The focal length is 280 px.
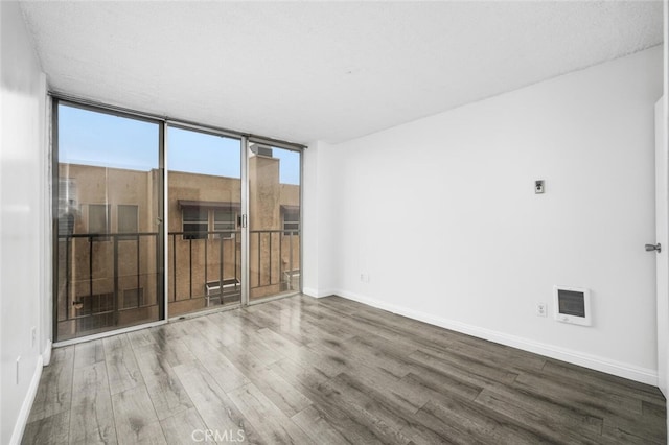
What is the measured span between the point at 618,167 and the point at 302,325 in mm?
3084

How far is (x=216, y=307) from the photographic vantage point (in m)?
3.60

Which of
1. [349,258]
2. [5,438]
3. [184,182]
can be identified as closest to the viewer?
[5,438]

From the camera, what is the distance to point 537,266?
2.42 m

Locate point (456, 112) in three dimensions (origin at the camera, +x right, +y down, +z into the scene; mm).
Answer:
(1301, -1178, 2982)

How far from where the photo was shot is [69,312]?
8.76 feet

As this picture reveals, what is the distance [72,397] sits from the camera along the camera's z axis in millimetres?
1830

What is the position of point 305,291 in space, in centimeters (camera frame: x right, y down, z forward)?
(-45, 110, 442)

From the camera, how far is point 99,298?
2852 millimetres

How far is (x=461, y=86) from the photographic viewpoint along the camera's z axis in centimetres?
248

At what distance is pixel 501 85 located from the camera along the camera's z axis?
2469mm

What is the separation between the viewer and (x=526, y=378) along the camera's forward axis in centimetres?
204

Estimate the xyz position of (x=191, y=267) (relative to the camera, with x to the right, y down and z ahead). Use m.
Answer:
(-1.90, 0.60, 3.71)

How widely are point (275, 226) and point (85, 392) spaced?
2.76m

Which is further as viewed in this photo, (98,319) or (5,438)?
(98,319)

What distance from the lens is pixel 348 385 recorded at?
1.95 meters

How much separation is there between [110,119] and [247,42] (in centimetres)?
200

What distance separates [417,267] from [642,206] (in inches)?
75.1

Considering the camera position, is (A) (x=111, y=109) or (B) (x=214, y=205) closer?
(A) (x=111, y=109)

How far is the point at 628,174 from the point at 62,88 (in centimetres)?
466

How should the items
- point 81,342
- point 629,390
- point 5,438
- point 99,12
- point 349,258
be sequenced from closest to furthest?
point 5,438 < point 99,12 < point 629,390 < point 81,342 < point 349,258

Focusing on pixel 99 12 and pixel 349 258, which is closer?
pixel 99 12

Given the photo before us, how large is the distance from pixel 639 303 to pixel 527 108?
1739mm
